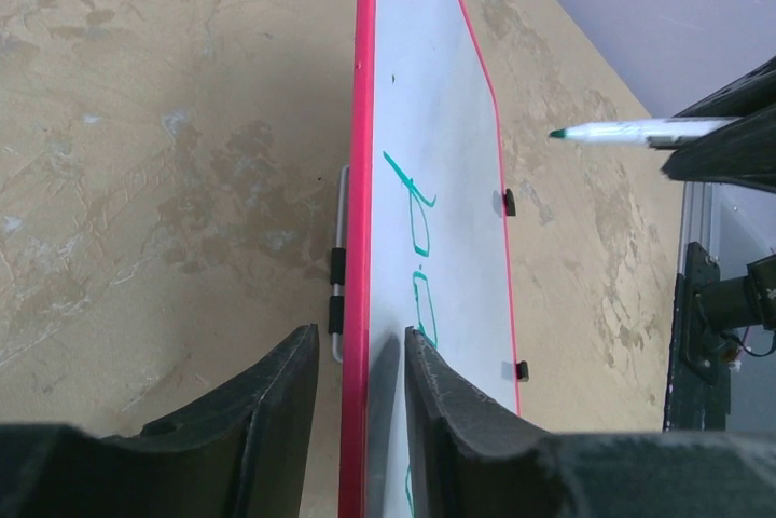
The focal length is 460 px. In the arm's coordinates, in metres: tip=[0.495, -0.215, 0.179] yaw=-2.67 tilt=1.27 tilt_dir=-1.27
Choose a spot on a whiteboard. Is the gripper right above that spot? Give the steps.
Whiteboard: pixel (439, 275)
Going straight down, the gripper lands at: (359, 338)
Offset right in the picture: about 0.059 m
Offset up in the picture: about 0.043 m
Picture right, in the arm's axes = (cos(yaw), sin(yaw)) = (cos(-2.67), sin(-2.67)) = (-0.891, -0.454)
Picture up, in the arm's axes = (-sin(yaw), cos(yaw)) = (0.454, -0.891)
Move = offset right * picture right + offset up * picture up = 0.059 * (-0.891, -0.454) + 0.043 * (0.454, -0.891) = (-0.033, -0.065) m
Target = tip + move = (0.495, -0.215) + (-0.033, -0.065) = (0.462, -0.280) m
Distance to move = sqrt((-0.033)^2 + (-0.065)^2) = 0.073 m
Lined up (within 0.02 m)? 0.073 >= 0.02, so no
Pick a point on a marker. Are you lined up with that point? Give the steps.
Marker: pixel (651, 132)
Going straight down, the gripper lands at: (359, 338)
Offset right in the picture: about 0.096 m
Offset up in the picture: about 0.081 m
Picture right, in the arm's axes = (cos(yaw), sin(yaw)) = (cos(-2.67), sin(-2.67)) = (-0.891, -0.454)
Picture up, in the arm's axes = (-sin(yaw), cos(yaw)) = (0.454, -0.891)
Move = offset right * picture right + offset up * picture up = 0.096 * (-0.891, -0.454) + 0.081 * (0.454, -0.891) = (-0.049, -0.116) m
Target = tip + move = (0.495, -0.215) + (-0.049, -0.116) = (0.446, -0.331) m
Distance to move = sqrt((-0.049)^2 + (-0.116)^2) = 0.126 m
Lined up (within 0.02 m)? 0.126 >= 0.02, so no
